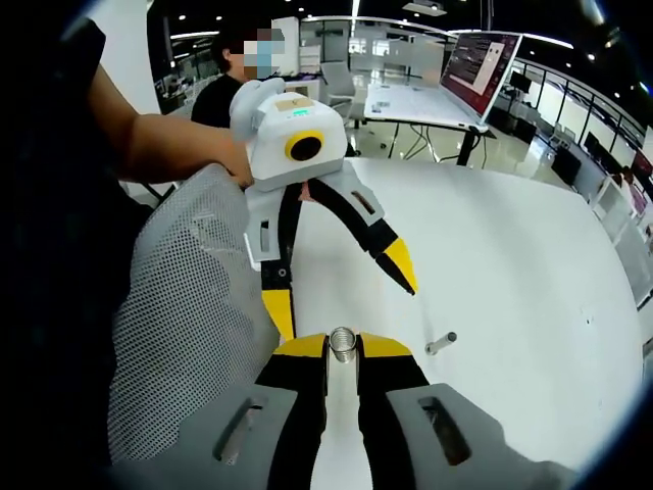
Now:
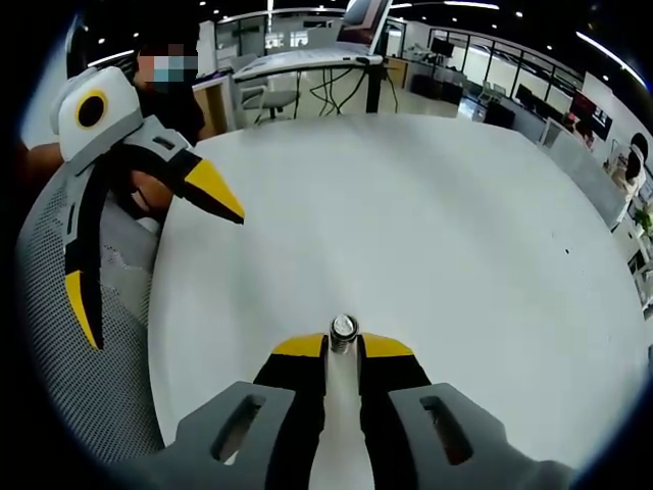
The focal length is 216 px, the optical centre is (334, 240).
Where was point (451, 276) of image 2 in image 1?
[504, 323]
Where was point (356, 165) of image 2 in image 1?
[456, 223]
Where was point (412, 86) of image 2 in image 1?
[489, 117]
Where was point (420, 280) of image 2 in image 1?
[486, 322]
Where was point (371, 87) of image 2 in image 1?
[467, 138]
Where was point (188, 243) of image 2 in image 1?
[326, 261]
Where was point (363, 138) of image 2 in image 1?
[461, 195]
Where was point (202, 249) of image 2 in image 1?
[341, 270]
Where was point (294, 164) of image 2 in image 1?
[410, 211]
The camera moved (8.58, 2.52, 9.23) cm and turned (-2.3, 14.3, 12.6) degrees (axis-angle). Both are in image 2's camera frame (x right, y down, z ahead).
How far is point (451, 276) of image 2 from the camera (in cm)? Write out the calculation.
Match in image 1: (504, 323)
Lens distortion: too large to triangulate
Depth by eye ≈ 18.9 cm
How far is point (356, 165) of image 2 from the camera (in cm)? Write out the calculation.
Match in image 1: (456, 223)
Lens distortion: too large to triangulate
Depth by eye ≈ 30.1 cm
